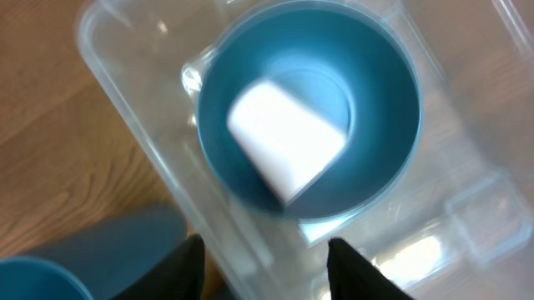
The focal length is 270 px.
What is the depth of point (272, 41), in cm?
22.6
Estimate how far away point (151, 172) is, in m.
0.314
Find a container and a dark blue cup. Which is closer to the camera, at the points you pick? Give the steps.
Container: at (442, 234), depth: about 30.2 cm
Dark blue cup: at (310, 44), depth: about 23.5 cm
Depths: 23.5 < 30.2
Closer: dark blue cup
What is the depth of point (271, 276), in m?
0.315
